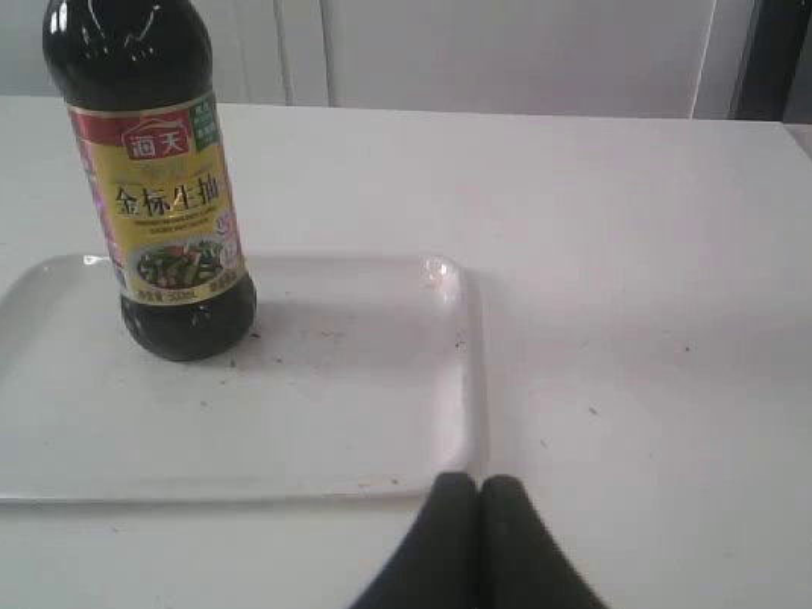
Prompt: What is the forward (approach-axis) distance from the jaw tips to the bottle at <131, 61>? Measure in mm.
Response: Something like 222 mm.

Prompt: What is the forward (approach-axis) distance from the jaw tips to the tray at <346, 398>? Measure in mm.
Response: Something like 238 mm.

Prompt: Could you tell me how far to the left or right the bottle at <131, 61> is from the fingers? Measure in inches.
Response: Looks like 5.3 in to the left.

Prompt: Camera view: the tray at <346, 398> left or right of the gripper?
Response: Going by the photo, left.

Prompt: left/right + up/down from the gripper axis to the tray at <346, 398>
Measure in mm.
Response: Shift 62 mm to the left and 89 mm down.

